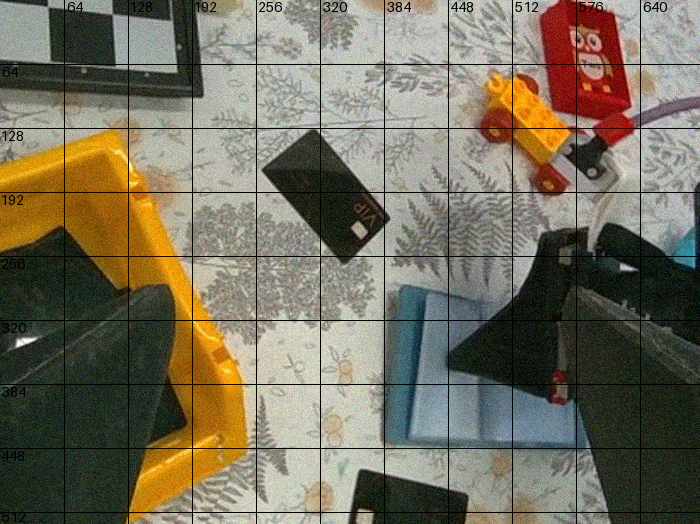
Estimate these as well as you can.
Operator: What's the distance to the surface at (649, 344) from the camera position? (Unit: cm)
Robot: 10.6
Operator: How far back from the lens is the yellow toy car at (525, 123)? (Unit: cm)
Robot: 52.0
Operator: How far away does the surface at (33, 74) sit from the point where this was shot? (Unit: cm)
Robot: 37.4
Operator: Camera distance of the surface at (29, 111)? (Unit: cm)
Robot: 38.8
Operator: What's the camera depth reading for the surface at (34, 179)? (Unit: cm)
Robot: 31.5
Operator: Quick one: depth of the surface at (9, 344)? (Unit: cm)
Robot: 35.1
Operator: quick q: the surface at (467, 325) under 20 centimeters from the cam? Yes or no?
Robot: No
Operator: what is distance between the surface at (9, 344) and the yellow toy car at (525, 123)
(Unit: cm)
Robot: 38.9
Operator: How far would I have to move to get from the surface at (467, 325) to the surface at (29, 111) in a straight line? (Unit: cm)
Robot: 31.2
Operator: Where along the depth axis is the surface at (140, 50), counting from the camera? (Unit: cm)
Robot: 40.3
